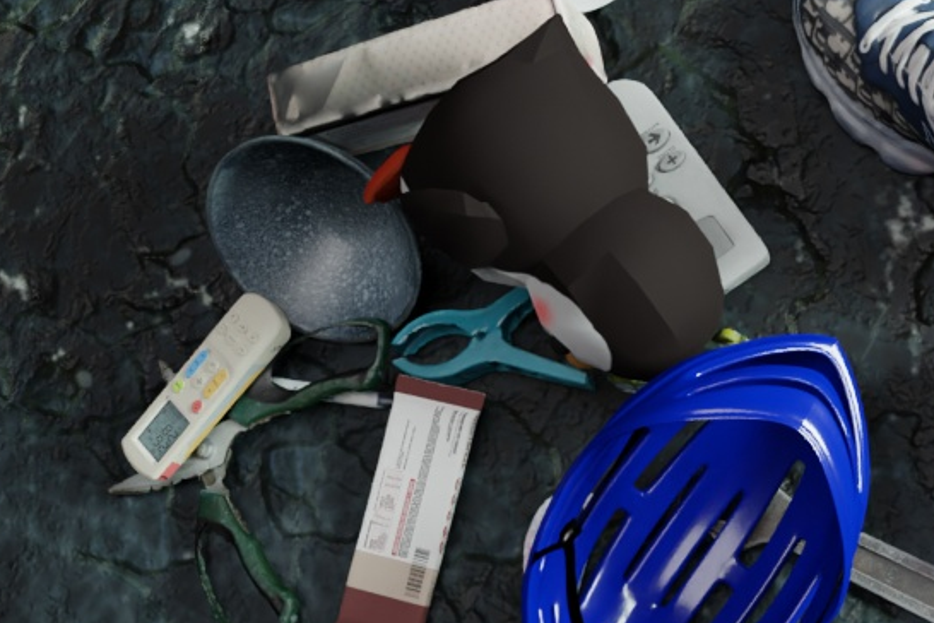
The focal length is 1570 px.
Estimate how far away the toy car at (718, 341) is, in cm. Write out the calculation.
Edges: (613, 386), (745, 335)
True span ≈ 8.0 cm
Apparent span = sqrt((745 - 613)^2 + (386 - 335)^2) = 142 px
Depth = focal length * true span / apparent span = 1570 * 8.0 / 142 = 88.5 cm
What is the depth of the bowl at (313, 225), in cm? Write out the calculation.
Edges: (211, 240), (416, 240)
True span ≈ 12.0 cm
Apparent span = 416 - 211 = 205 px
Depth = focal length * true span / apparent span = 1570 * 12.0 / 205 = 91.9 cm
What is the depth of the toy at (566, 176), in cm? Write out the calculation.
Edges: (455, 83), (664, 371)
True span ≈ 18.9 cm
Apparent span = sqrt((664 - 455)^2 + (371 - 83)^2) = 356 px
Depth = focal length * true span / apparent span = 1570 * 18.9 / 356 = 83.4 cm
